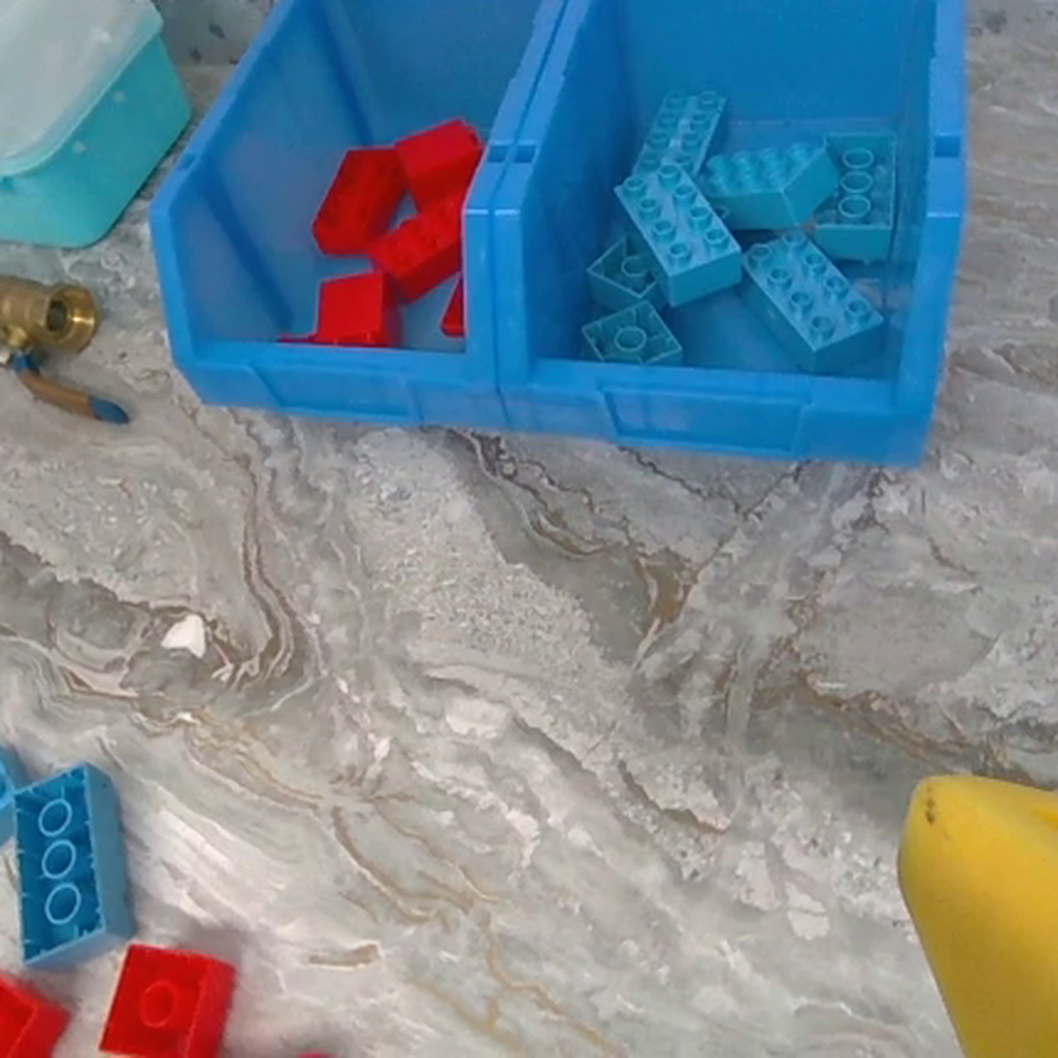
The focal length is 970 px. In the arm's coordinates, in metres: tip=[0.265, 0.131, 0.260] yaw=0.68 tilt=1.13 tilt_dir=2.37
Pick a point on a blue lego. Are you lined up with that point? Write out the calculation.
Blue lego: at (72, 864)
Where the gripper would land if it went straight down: below the picture
Error right in the picture ~ -0.188 m
Error up in the picture ~ 0.073 m
Picture right, in the arm's axes = (cos(yaw), sin(yaw)) = (cos(0.68), sin(0.68)) = (0.778, 0.629)
Picture up, in the arm's axes = (-sin(yaw), cos(yaw)) = (-0.629, 0.778)
Move = error right * picture right + error up * picture up = -0.188 * (0.778, 0.629) + 0.073 * (-0.629, 0.778) = (-0.192, -0.061) m
New position = tip + move = (0.265, 0.131) + (-0.192, -0.061) = (0.073, 0.070) m
Distance to move = sqrt((-0.192)**2 + (-0.061)**2) = 0.201 m
Lined up (within 0.02 m)? 0.201 >= 0.02, so no
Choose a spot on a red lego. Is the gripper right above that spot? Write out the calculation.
Red lego: at (164, 1000)
Where the gripper would land if it went straight down: below the picture
Error right in the picture ~ -0.147 m
Error up in the picture ~ 0.028 m
Picture right, in the arm's axes = (cos(yaw), sin(yaw)) = (cos(0.68), sin(0.68)) = (0.778, 0.629)
Picture up, in the arm's axes = (-sin(yaw), cos(yaw)) = (-0.629, 0.778)
Move = error right * picture right + error up * picture up = -0.147 * (0.778, 0.629) + 0.028 * (-0.629, 0.778) = (-0.132, -0.071) m
New position = tip + move = (0.265, 0.131) + (-0.132, -0.071) = (0.133, 0.060) m
Distance to move = sqrt((-0.132)**2 + (-0.071)**2) = 0.150 m
Lined up (within 0.02 m)? 0.150 >= 0.02, so no
